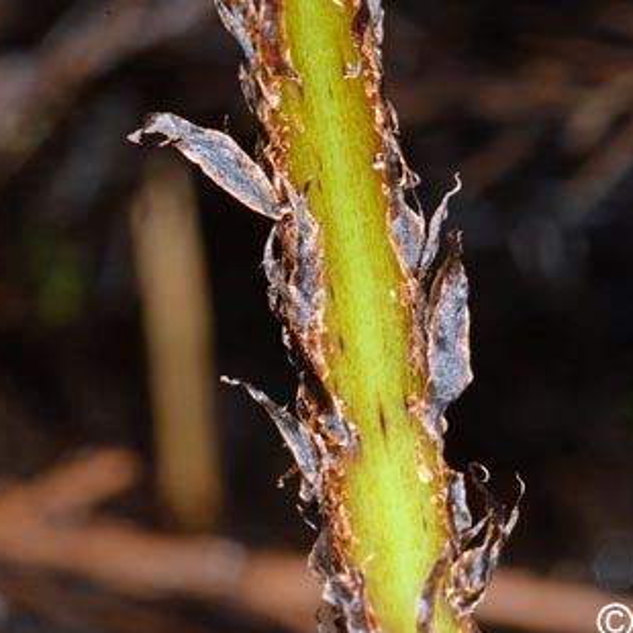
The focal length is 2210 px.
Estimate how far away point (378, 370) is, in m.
0.115
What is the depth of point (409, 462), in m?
0.115
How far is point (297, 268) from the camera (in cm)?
11.5
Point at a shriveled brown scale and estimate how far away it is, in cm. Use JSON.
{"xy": [446, 337], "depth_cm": 11.6}
